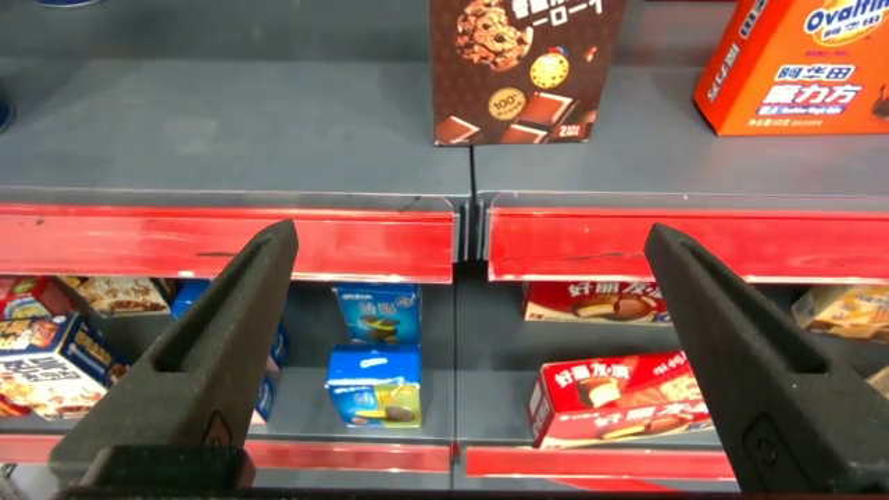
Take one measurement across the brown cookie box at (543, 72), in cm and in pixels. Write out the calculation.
Real size ≈ 8.8 cm
Opposite edges: (432, 72), (607, 72)
Size in pixels = 607 - 432 = 175 px
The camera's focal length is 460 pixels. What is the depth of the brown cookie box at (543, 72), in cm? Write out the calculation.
Distance = focal length · real size / size in pixels = 460 · 8.8 / 175 = 23.1 cm
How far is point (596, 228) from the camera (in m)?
0.23
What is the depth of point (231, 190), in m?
0.25
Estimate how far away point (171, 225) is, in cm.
24.5
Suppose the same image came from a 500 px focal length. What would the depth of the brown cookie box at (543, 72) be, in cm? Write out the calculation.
Distance = focal length · real size / size in pixels = 500 · 8.8 / 175 = 25.1 cm
